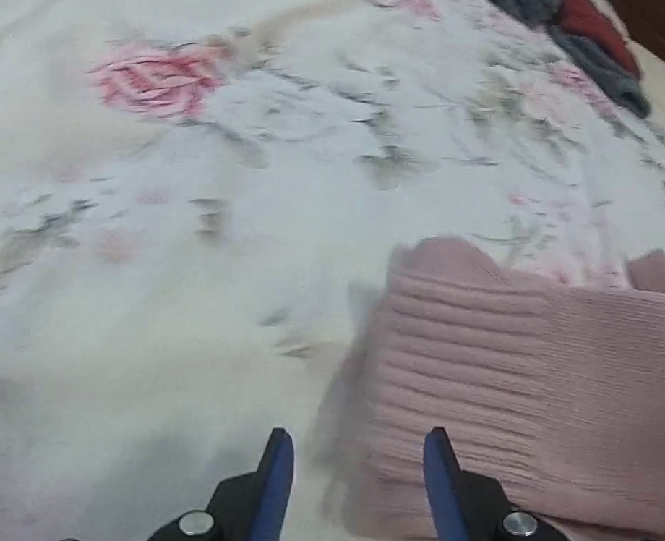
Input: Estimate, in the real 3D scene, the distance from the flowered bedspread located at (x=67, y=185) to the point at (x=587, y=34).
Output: 95.8 centimeters
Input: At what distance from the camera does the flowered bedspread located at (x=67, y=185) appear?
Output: 19.1 centimeters
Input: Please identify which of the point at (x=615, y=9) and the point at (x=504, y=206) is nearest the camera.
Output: the point at (x=504, y=206)
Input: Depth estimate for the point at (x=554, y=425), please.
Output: 15.4 centimeters
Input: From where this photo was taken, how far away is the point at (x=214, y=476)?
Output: 14.2 centimeters
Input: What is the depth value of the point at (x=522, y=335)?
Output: 17.3 centimeters
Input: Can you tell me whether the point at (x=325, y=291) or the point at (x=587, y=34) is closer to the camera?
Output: the point at (x=325, y=291)
